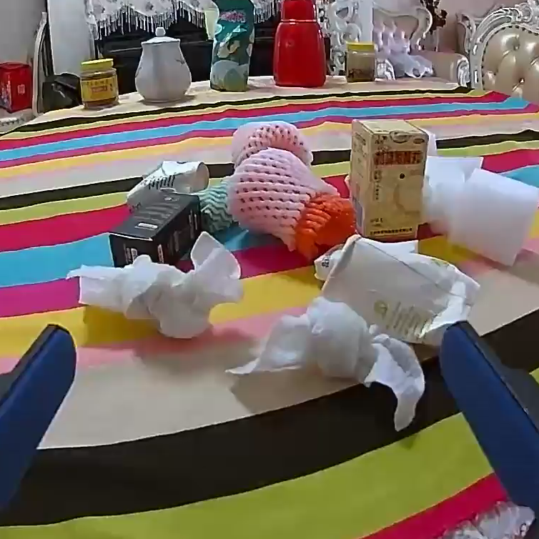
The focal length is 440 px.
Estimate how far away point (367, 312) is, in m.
0.242
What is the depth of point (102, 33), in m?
2.409
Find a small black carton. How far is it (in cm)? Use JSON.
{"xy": [162, 229], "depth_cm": 32.8}
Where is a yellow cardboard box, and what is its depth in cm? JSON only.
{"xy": [389, 149], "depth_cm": 34.5}
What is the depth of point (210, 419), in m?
0.209
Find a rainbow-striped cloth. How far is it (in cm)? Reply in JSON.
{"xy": [182, 487], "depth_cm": 16.9}
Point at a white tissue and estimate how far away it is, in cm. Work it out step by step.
Location: (179, 301)
Edge pixels: (151, 260), (173, 337)
Span in the image = √((173 - 151)² + (337 - 260)²) = 80 px
Physical span ≈ 4.8 cm
Depth = focal length · physical span / span in the image = 440 · 4.8 / 80 = 26.4 cm
